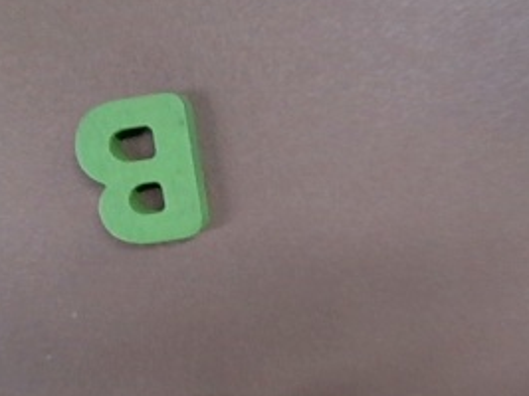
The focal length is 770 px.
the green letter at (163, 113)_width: 23 millimetres
